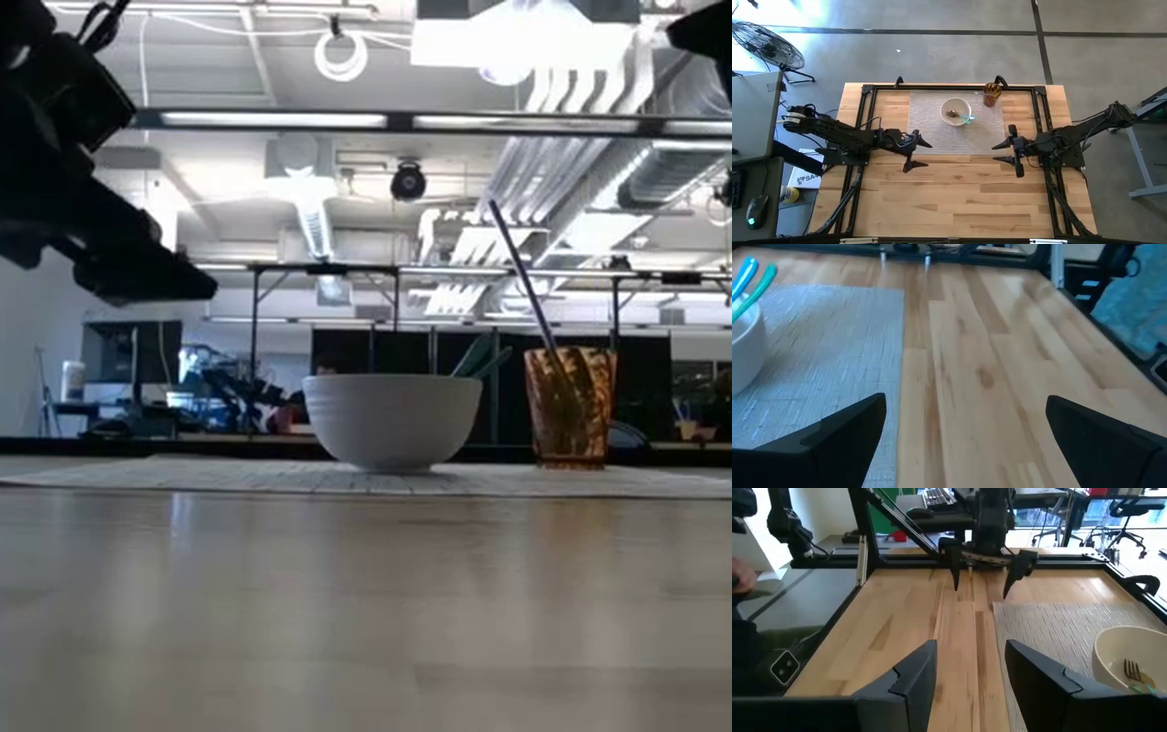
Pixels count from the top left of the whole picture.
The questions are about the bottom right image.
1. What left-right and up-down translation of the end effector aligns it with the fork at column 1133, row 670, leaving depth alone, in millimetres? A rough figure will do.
right 283mm / down 161mm
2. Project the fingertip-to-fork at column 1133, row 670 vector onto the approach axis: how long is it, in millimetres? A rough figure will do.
about 205mm
